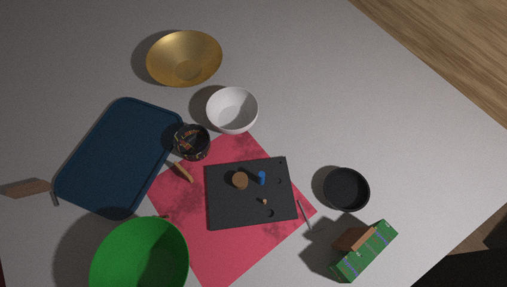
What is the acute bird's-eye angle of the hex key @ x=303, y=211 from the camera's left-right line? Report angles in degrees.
69
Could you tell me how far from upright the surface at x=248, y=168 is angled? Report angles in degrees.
90
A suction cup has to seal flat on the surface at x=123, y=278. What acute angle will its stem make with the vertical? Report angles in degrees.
60
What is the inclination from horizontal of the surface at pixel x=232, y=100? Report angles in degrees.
51
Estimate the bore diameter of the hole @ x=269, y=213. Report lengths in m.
0.018
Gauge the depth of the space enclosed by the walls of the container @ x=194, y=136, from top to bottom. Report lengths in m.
0.036
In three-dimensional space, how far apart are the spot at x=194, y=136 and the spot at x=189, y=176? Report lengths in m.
0.119
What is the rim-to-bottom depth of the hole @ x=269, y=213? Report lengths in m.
0.007
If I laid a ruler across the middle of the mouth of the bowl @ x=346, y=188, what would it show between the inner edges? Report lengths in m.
0.090
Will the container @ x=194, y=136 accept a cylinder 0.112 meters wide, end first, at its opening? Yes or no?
No.
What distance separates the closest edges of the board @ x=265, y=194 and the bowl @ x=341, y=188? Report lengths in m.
0.065
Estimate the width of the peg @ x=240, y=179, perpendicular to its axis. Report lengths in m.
0.035
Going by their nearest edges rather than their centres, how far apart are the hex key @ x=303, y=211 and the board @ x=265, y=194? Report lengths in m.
0.007
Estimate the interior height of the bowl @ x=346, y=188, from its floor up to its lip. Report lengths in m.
0.023
